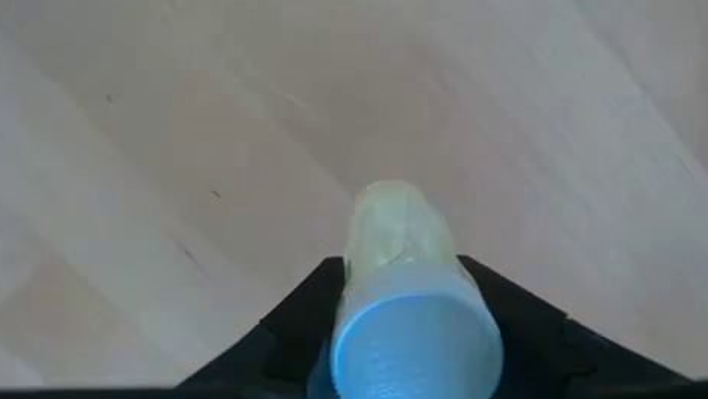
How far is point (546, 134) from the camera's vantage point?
0.16 meters

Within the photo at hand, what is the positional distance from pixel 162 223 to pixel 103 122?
1.60 inches

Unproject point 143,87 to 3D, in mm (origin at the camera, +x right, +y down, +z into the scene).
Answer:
(-72, -38, 166)

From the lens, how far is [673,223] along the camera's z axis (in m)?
0.17

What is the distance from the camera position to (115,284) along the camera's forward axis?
0.18m

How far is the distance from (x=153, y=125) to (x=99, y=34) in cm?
3.4

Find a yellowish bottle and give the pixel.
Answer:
[391,234]

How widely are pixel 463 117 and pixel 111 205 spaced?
0.13 m

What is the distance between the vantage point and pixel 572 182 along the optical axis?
6.52 inches

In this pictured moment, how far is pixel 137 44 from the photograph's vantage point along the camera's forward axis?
16.2 cm

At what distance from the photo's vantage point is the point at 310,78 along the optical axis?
0.16 m

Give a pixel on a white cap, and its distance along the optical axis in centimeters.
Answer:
[417,357], 7.0 centimeters

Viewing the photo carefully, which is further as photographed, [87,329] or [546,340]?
[87,329]

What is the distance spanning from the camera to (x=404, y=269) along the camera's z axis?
7.5 centimetres

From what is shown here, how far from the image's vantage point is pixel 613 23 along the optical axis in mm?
152

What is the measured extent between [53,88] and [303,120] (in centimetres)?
8.8

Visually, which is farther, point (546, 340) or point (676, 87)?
point (676, 87)

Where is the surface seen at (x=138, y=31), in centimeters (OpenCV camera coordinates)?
(-7.1, -5.6, 16.1)

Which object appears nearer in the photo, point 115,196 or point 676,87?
point 676,87
